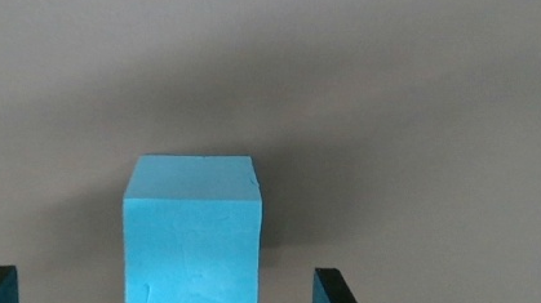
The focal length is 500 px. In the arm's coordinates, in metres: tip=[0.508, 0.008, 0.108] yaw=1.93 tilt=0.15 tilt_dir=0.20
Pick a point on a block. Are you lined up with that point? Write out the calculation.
Block: pixel (190, 206)
Where the gripper would land: (177, 211)
Error right in the image ≈ 0.005 m
Error up in the image ≈ 0.002 m
Image right, in the arm's axes = (cos(yaw), sin(yaw)) = (cos(1.93), sin(1.93)) = (-0.352, 0.936)
Image up, in the arm's axes = (-sin(yaw), cos(yaw)) = (-0.936, -0.352)
Move = error right · image right + error up · image up = 0.005 · (-0.352, 0.936) + 0.002 · (-0.936, -0.352) = (-0.004, 0.004) m
New position = tip + move = (0.508, 0.008) + (-0.004, 0.004) = (0.504, 0.012) m
Distance to move = √((-0.004)² + 0.004²) = 0.006 m
Lined up (within 0.02 m)? 0.006 < 0.02, so yes
